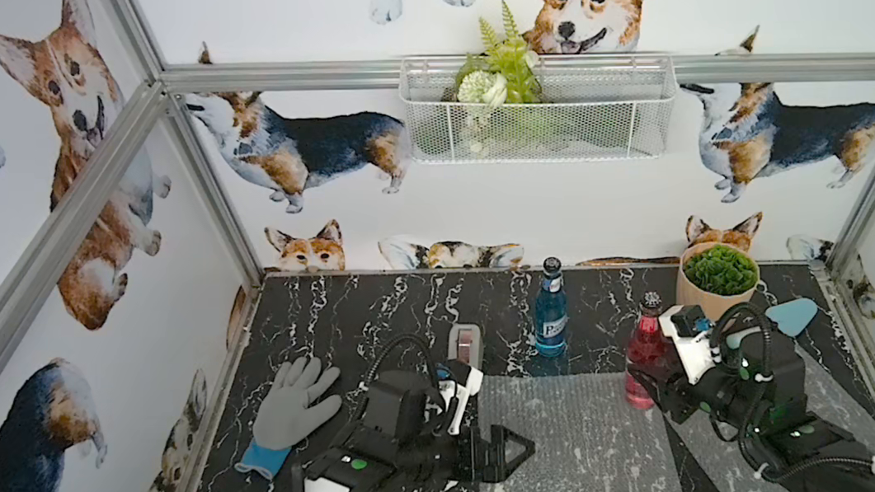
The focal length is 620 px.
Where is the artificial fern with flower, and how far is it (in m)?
(498, 90), 0.831 m
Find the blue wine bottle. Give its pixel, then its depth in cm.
(552, 303), 100.8 cm
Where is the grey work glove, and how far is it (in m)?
(297, 402), 1.031 m
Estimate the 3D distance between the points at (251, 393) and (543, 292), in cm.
53.3
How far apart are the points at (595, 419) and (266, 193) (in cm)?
72.0
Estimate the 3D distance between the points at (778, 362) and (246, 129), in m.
0.90
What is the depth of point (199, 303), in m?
0.83
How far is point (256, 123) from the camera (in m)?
1.03
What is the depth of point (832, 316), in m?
1.17
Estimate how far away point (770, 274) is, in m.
1.23
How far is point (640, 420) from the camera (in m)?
1.01
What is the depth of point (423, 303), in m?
1.18
